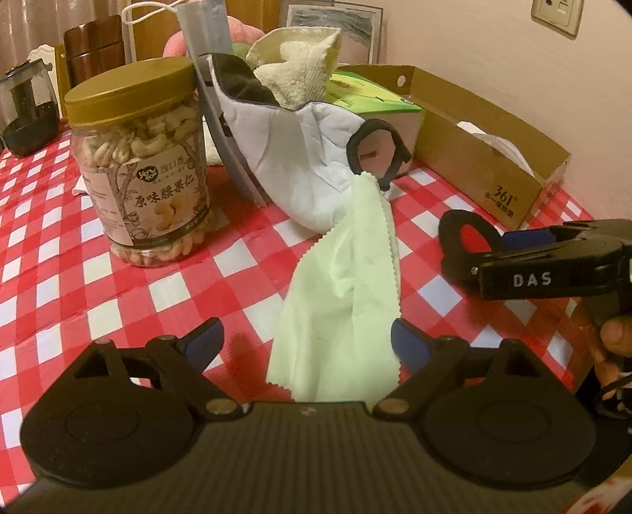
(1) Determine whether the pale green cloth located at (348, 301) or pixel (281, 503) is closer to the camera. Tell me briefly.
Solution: Pixel (281, 503) is the nearer one.
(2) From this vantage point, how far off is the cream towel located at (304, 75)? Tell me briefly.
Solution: About 20.4 centimetres.
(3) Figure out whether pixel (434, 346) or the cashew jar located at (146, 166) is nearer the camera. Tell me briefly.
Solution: Pretty sure it's pixel (434, 346).
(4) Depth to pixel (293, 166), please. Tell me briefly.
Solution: 19.4 centimetres, roughly.
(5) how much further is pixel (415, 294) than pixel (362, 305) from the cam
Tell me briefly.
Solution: It's 3.3 centimetres farther away.
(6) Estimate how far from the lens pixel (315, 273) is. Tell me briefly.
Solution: About 19.6 centimetres from the camera.
